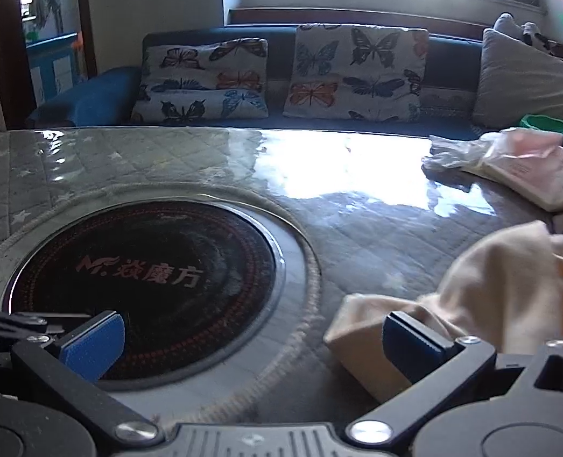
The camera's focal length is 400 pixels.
Please compare the surface at (435,354) and the surface at (13,66) and say which is nearer to the camera. Answer: Of the surface at (435,354) and the surface at (13,66), the one in front from the camera's view is the surface at (435,354).
Does the gap between the lens and the surface at (351,163) exceed 100 centimetres? Return a boolean. Answer: false
Can you see whether the surface at (530,214) or the surface at (421,105) is farther from the camera? Answer: Of the surface at (530,214) and the surface at (421,105), the camera is farther from the surface at (421,105).
I need to know: is the surface at (64,250) nearer the camera than the surface at (300,187) is? Return a boolean. Answer: true
Determine the distance from the surface at (13,66) to the surface at (421,105). Answer: As the crow flies, the surface at (13,66) to the surface at (421,105) is 254.6 centimetres.
